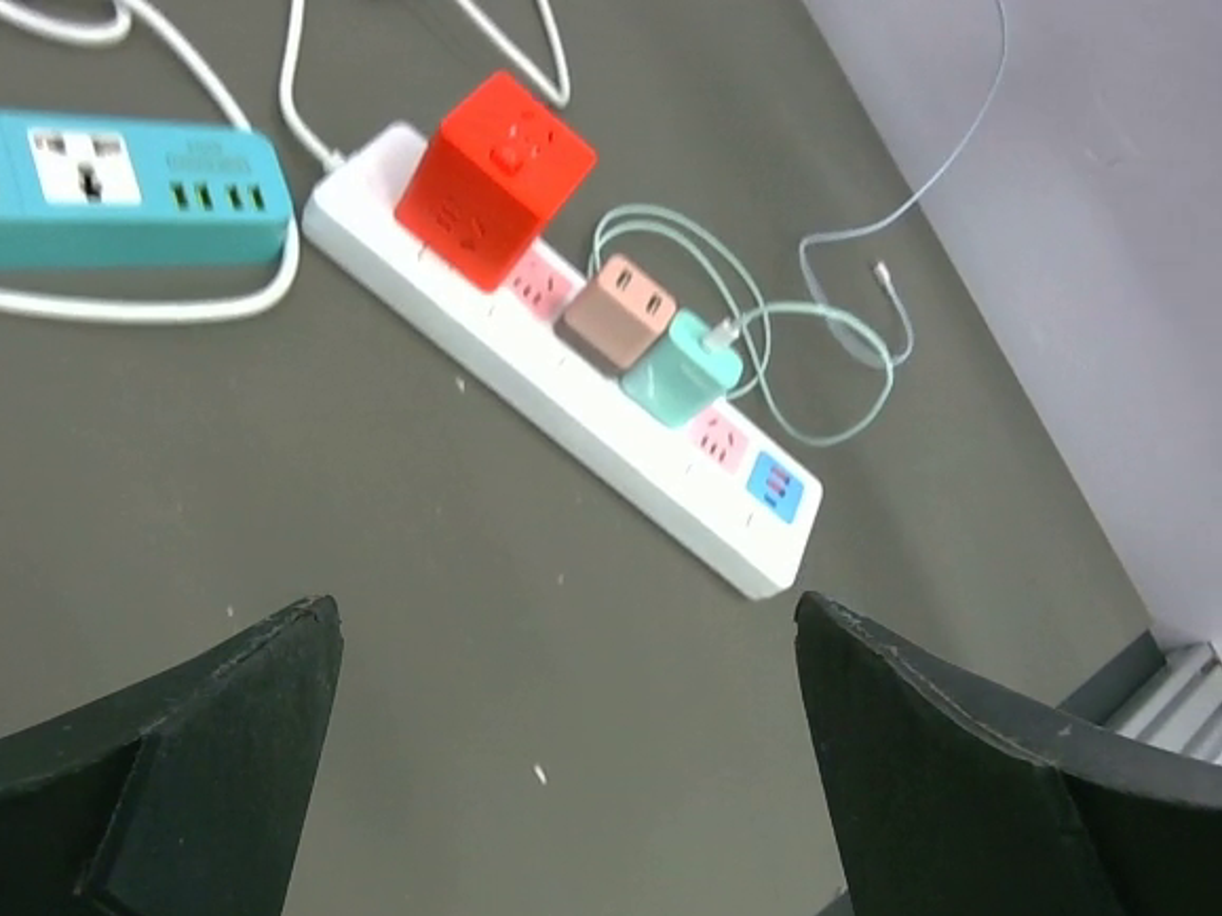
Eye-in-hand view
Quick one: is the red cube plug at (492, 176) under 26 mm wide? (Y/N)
N
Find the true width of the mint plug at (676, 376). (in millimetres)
40 mm
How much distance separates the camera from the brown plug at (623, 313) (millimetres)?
378 mm
